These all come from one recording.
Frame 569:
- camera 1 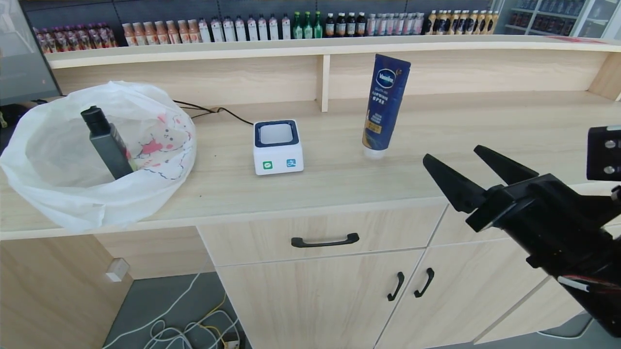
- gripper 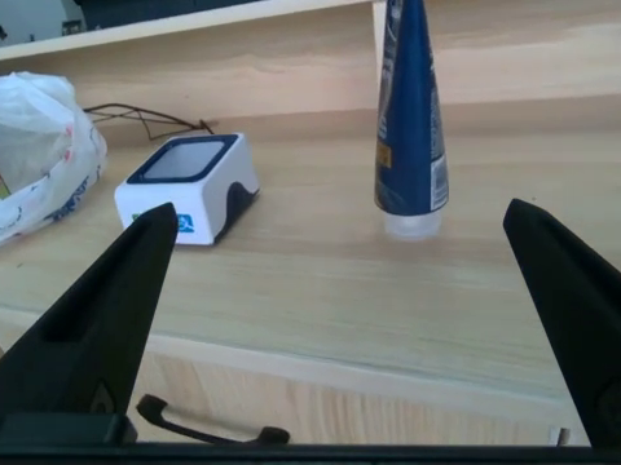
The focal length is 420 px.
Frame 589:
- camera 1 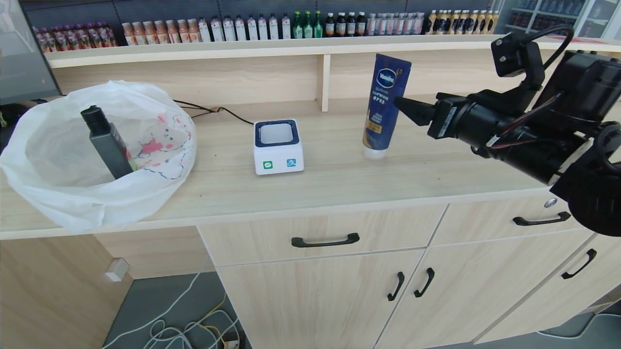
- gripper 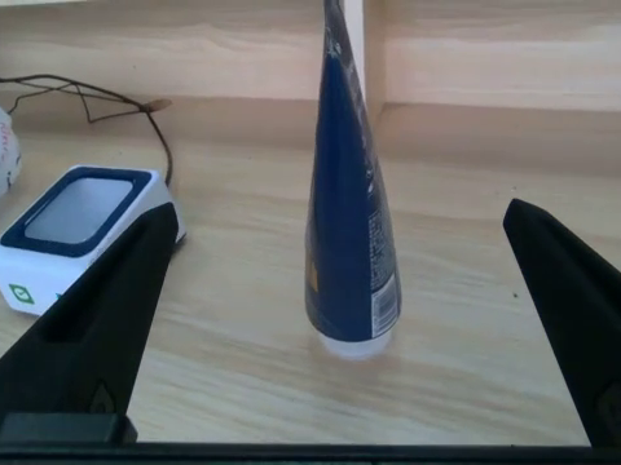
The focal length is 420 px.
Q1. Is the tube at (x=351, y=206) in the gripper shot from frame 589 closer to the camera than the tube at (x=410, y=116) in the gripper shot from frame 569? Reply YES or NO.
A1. YES

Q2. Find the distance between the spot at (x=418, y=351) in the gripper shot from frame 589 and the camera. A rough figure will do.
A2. 255 mm

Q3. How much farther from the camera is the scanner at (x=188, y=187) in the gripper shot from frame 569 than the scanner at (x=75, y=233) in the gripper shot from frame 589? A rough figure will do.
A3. 64 mm

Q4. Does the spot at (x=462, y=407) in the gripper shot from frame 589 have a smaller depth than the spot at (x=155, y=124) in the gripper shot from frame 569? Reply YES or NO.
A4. YES

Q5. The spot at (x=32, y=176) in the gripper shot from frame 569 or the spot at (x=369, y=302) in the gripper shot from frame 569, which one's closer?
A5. the spot at (x=369, y=302) in the gripper shot from frame 569

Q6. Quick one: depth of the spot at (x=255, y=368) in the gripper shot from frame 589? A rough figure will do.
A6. 261 mm

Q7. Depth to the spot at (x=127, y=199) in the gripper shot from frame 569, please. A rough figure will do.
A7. 377 mm

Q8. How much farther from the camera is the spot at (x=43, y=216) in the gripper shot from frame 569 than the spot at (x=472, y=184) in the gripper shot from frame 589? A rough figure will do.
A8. 84 mm

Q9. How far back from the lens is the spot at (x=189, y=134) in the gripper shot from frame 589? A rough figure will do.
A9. 533 mm

